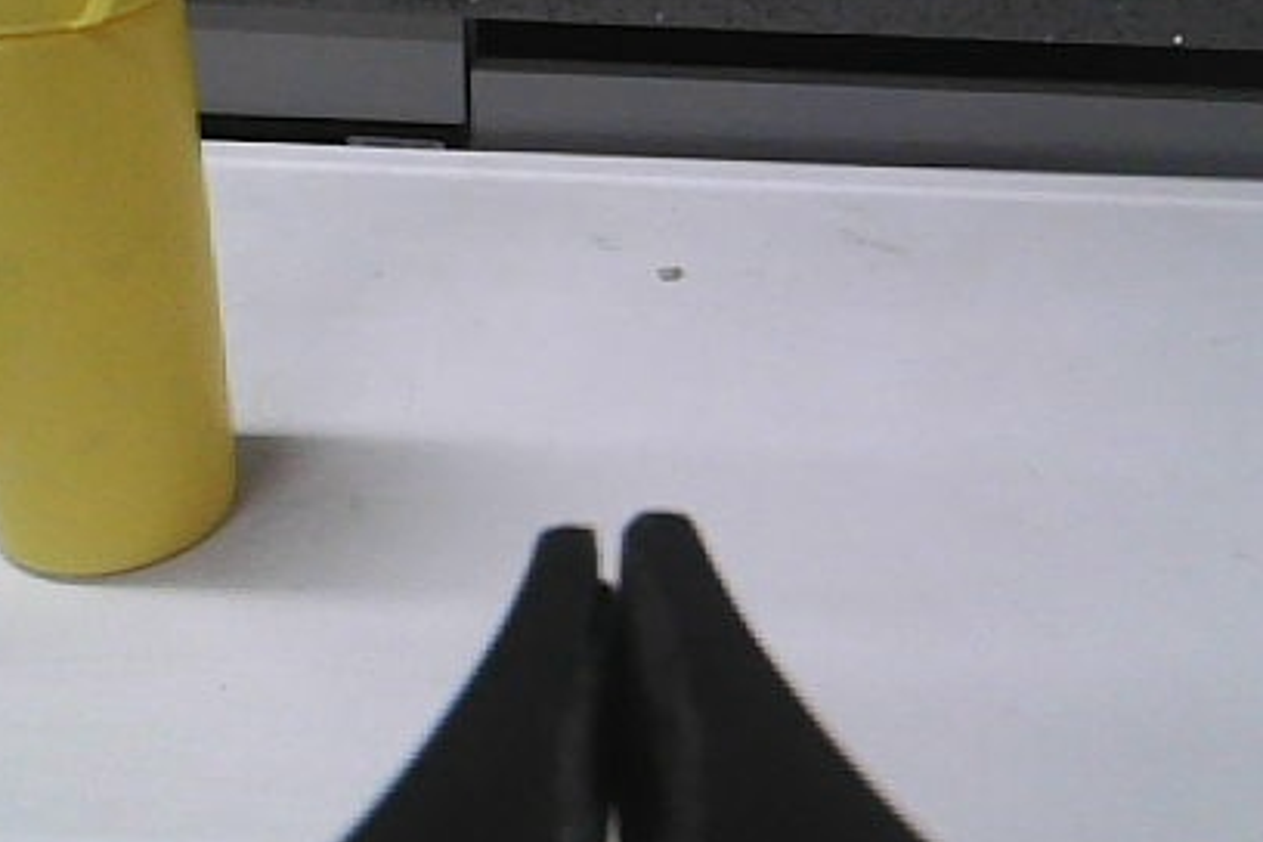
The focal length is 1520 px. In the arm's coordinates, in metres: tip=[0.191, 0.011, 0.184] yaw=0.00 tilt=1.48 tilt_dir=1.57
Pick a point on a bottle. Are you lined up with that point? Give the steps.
Bottle: pixel (54, 243)
Going straight down, the gripper lands: below the picture
Gap right in the picture ≈ -0.125 m
Gap up in the picture ≈ 0.202 m
Picture right, in the arm's axes = (cos(yaw), sin(yaw)) = (cos(0.00), sin(0.00)) = (1.000, 0.000)
Picture up, in the arm's axes = (-sin(yaw), cos(yaw)) = (0.000, 1.000)
Move = gap right × picture right + gap up × picture up = -0.125 × (1.000, 0.000) + 0.202 × (0.000, 1.000) = (-0.125, 0.202) m
New position = tip + move = (0.191, 0.011) + (-0.125, 0.202) = (0.066, 0.213) m
Length of the move = √((-0.125)² + 0.202²) = 0.238 m
Lined up (within 0.02 m)? 0.238 ≥ 0.02, so no
